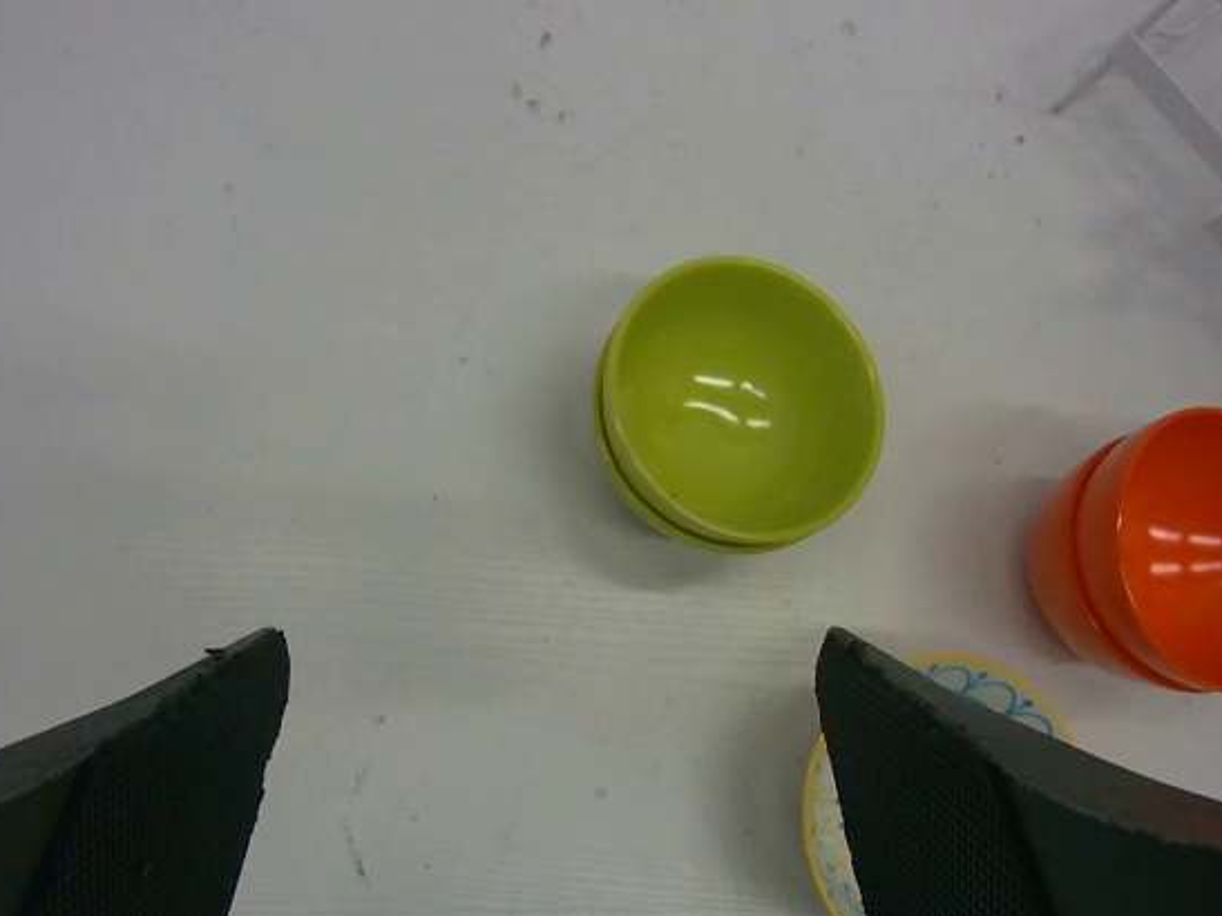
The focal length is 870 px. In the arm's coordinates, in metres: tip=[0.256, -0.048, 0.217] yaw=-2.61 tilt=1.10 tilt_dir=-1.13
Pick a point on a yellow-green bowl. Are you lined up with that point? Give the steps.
Yellow-green bowl: at (742, 403)
Spot straight below the gripper: (466, 733)
Gap right in the image ≈ 0.110 m
Gap up in the image ≈ 0.138 m
Image right, in the arm's axes = (cos(yaw), sin(yaw)) = (cos(-2.61), sin(-2.61)) = (-0.862, -0.507)
Image up, in the arm's axes = (-sin(yaw), cos(yaw)) = (0.507, -0.862)
Move = gap right · image right + gap up · image up = 0.110 · (-0.862, -0.507) + 0.138 · (0.507, -0.862) = (-0.025, -0.175) m
New position = tip + move = (0.256, -0.048) + (-0.025, -0.175) = (0.231, -0.223) m
Distance to move = √((-0.025)² + (-0.175)²) = 0.177 m
Lined up (within 0.02 m)? 0.177 ≥ 0.02, so no
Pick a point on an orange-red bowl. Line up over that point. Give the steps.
Orange-red bowl: at (1167, 548)
Spot straight below the gripper: (466, 733)
Gap right in the image ≈ 0.302 m
Gap up in the image ≈ 0.081 m
Image right, in the arm's axes = (cos(yaw), sin(yaw)) = (cos(-2.61), sin(-2.61)) = (-0.862, -0.507)
Image up, in the arm's axes = (-sin(yaw), cos(yaw)) = (0.507, -0.862)
Move = gap right · image right + gap up · image up = 0.302 · (-0.862, -0.507) + 0.081 · (0.507, -0.862) = (-0.219, -0.223) m
New position = tip + move = (0.256, -0.048) + (-0.219, -0.223) = (0.037, -0.271) m
Distance to move = √((-0.219)² + (-0.223)²) = 0.313 m
Lined up before moving (within 0.02 m)? 0.313 ≥ 0.02, so no
